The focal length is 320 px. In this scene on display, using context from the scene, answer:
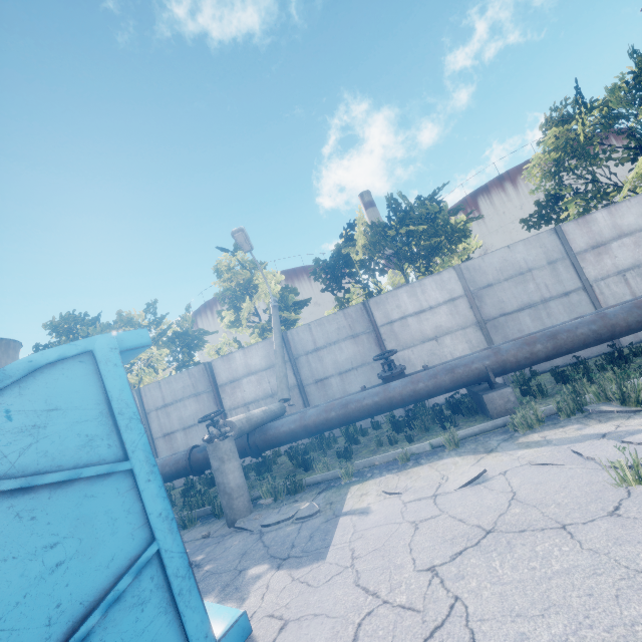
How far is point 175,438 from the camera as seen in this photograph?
36.6ft

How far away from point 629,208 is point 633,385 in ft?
23.2

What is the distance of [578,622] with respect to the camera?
1.92m

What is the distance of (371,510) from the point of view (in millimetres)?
4328

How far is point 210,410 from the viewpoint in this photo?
10.9 m

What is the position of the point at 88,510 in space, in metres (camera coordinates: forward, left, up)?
(2.29, 1.66, -1.35)

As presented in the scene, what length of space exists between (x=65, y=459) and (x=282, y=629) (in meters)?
2.24

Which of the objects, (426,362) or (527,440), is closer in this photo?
(527,440)

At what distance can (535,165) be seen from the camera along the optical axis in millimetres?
12281

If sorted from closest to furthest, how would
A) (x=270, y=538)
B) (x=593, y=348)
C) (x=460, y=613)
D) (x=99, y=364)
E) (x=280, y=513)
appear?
(x=460, y=613) < (x=99, y=364) < (x=270, y=538) < (x=280, y=513) < (x=593, y=348)

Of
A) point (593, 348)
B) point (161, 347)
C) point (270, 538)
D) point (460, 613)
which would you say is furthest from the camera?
point (161, 347)

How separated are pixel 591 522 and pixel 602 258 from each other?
8.95m

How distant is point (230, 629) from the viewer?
104 inches

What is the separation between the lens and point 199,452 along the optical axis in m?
7.76

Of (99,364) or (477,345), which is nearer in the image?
(99,364)

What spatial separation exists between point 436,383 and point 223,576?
4.87 metres

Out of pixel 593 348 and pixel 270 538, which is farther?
pixel 593 348

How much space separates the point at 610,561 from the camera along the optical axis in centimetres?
226

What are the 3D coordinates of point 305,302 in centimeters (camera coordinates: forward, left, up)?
(1619, 78, 94)

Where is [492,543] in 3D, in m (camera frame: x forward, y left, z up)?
(2.87, -1.53, -1.98)

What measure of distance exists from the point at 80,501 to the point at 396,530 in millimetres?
3086

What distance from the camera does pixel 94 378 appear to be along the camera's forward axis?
262 centimetres

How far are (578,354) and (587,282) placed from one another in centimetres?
201
